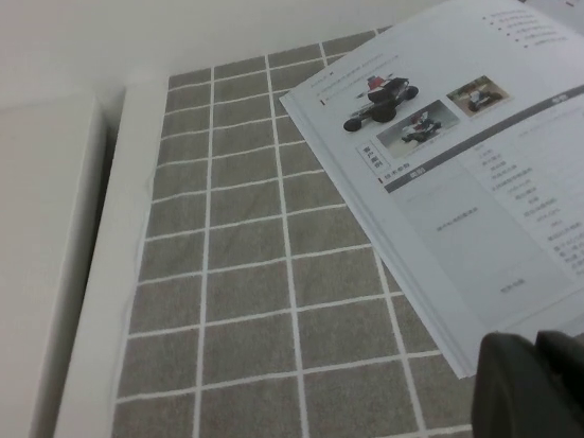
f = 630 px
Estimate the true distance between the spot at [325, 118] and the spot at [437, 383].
23.1 cm

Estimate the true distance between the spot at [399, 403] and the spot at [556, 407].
19.9 cm

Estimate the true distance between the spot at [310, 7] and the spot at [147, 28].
13.9 cm

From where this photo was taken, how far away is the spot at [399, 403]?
27.8 cm

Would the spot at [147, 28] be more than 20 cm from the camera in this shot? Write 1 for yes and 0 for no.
1

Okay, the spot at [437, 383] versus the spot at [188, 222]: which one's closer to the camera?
the spot at [437, 383]

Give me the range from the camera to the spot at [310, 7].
54.5 cm

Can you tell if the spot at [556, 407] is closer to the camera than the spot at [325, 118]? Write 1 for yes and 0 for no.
1

